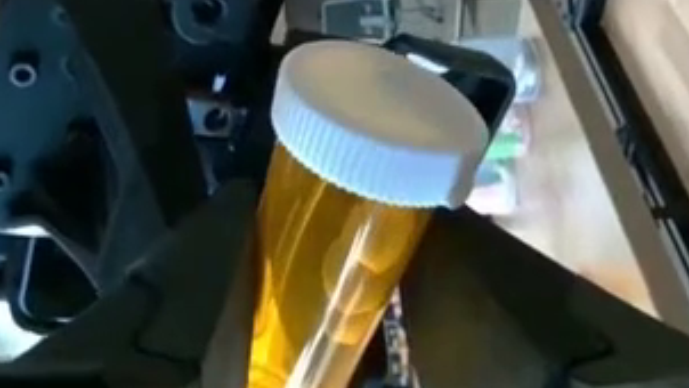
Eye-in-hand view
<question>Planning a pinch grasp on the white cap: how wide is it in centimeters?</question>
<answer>about 2.5 centimeters</answer>
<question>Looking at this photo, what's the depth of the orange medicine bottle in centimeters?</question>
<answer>about 9.1 centimeters</answer>
